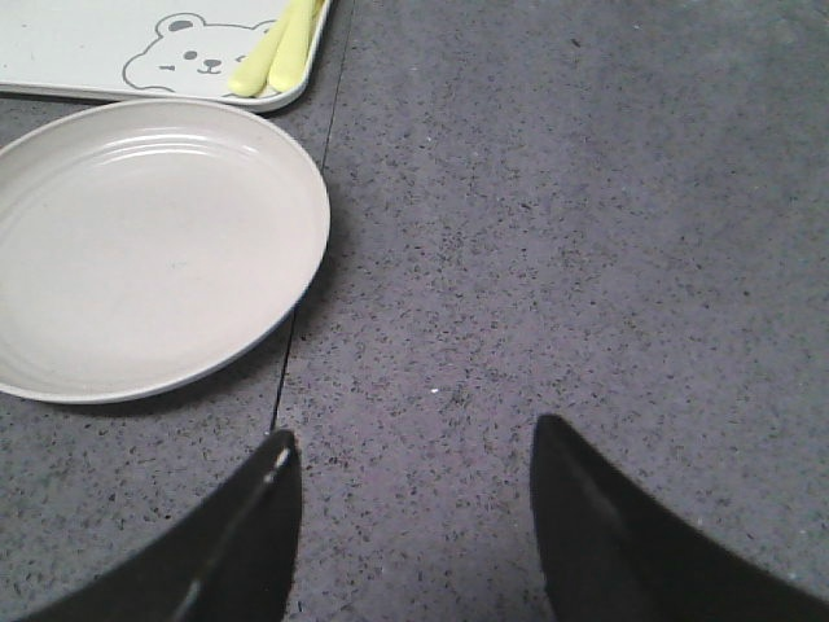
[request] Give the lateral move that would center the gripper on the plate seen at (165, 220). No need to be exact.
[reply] 14cm left.
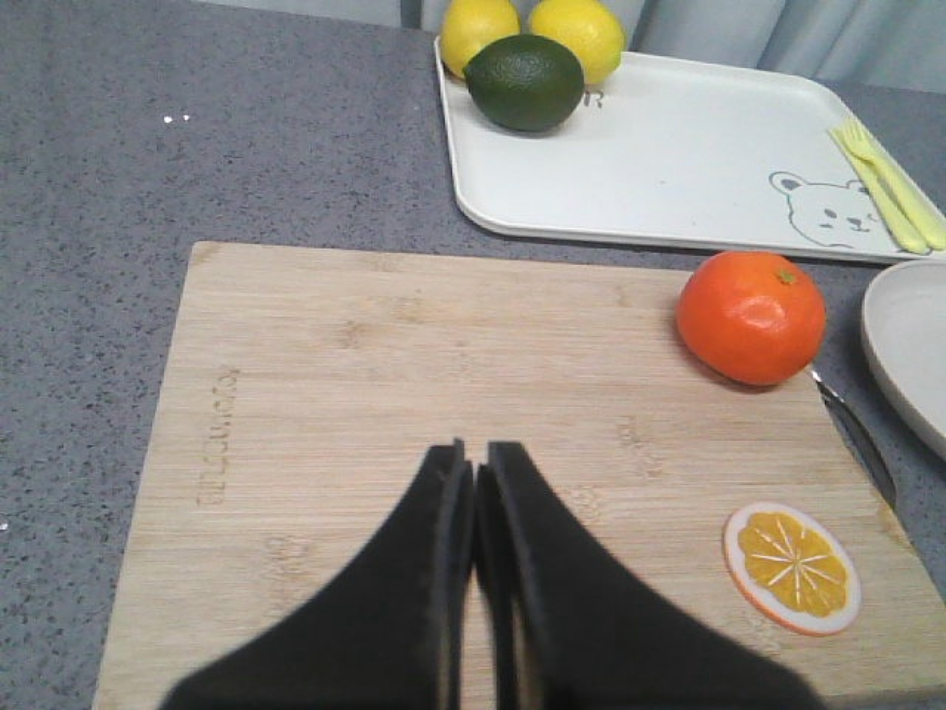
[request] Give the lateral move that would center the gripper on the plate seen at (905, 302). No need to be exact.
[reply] 28cm right.
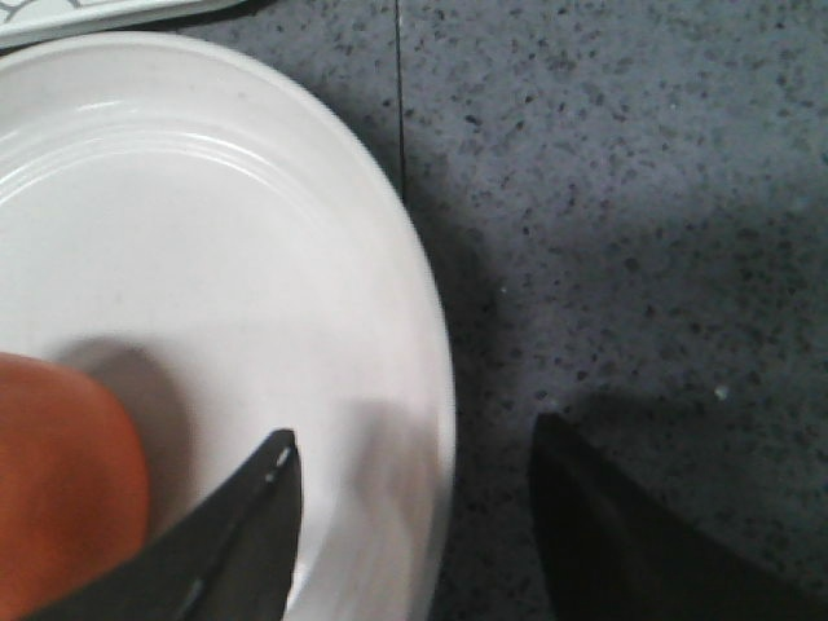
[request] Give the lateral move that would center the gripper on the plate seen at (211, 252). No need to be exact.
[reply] 5cm left.
